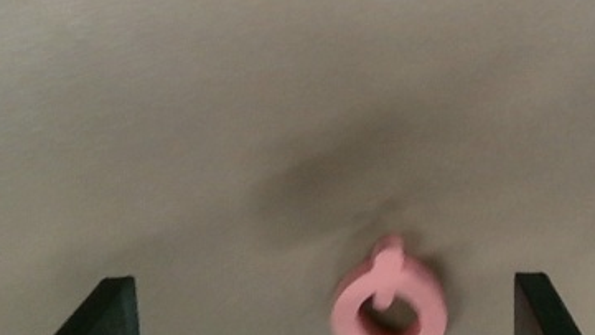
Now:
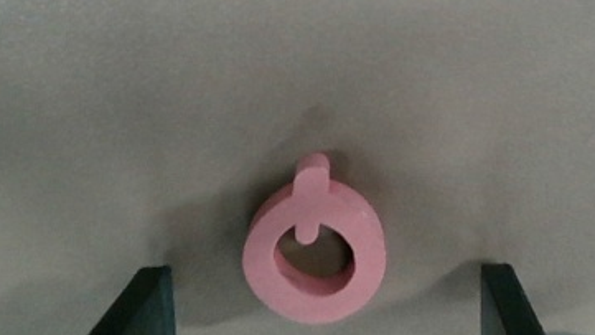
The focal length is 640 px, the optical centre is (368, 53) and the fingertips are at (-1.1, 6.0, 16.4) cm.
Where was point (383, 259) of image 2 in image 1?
[444, 321]
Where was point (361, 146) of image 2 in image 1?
[427, 228]
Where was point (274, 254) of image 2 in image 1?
[356, 316]
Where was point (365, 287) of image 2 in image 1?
out of view
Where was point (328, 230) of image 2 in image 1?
[401, 296]
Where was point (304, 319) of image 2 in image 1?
out of view
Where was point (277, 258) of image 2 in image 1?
[359, 319]
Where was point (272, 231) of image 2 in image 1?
[356, 298]
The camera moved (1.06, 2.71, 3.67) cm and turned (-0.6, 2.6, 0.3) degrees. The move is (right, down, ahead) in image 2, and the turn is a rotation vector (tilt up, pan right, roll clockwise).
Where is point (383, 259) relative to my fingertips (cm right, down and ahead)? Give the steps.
In image 1: (444, 321)
Lens distortion: small
With the camera's turn undone = (444, 321) rotated by (0.6, -2.6, -0.3) degrees = (416, 312)
Shift in y = 312 - 259 = 53 px
Pixels from centre = 312 - 53 = 259 px
Depth = (focal length · move down - pixels from centre · move ahead) / shift = (640 · 2.71 - 259 · 3.67) / 53 = (1734.4 - 950.53) / 53 = 783.87 / 53 = 14.8 cm
Right of the camera = (x - centre x) · depth / focal length = (383 - 368) · 14.8 / 640 = 0.3 cm
Down from the camera = (y - centre y) · depth / focal length = (259 - 53) · 14.8 / 640 = 4.8 cm
From the fingertips = (right, down, depth) - fingertips = (0.3, 4.8, 14.8) - (-1.1, 6.0, 16.4) = (1.4, -1.2, -1.6) cm
Between the fingers? maybe
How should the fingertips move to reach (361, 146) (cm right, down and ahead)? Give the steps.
In image 1: (427, 228)
Lens distortion: small
With the camera's turn undone = (427, 228) rotated by (0.6, -2.6, -0.3) degrees = (399, 220)
Shift in y = 220 - 146 = 74 px
Pixels from centre = 220 - 53 = 167 px
Depth = (focal length · move down - pixels from centre · move ahead) / shift = (640 · 2.71 - 167 · 3.67) / 74 = (1734.4 - 612.89) / 74 = 1121.51 / 74 = 15.2 cm
Right of the camera = (x - centre x) · depth / focal length = (361 - 368) · 15.2 / 640 = -0.2 cm
Down from the camera = (y - centre y) · depth / focal length = (146 - 53) · 15.2 / 640 = 2.2 cm
From the fingertips = (right, down, depth) - fingertips = (-0.2, 2.2, 15.2) - (-1.1, 6.0, 16.4) = (0.9, -3.8, -1.2) cm
Between the fingers? no
